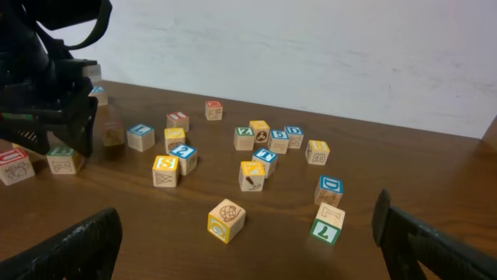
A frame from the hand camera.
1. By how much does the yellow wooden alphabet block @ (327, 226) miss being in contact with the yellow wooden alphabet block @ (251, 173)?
8.0 centimetres.
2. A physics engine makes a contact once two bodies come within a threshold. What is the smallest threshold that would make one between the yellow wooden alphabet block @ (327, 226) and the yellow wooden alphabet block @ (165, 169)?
17.9 centimetres.
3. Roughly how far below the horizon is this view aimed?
31 degrees.
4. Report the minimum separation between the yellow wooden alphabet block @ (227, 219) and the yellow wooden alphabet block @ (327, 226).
8.1 centimetres.
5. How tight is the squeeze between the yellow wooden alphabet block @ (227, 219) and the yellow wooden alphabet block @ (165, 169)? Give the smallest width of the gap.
8.0 centimetres.
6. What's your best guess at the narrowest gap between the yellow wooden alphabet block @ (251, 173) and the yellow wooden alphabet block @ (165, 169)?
8.2 centimetres.
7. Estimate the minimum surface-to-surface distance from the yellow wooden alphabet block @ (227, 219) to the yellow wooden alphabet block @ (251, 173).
5.7 centimetres.
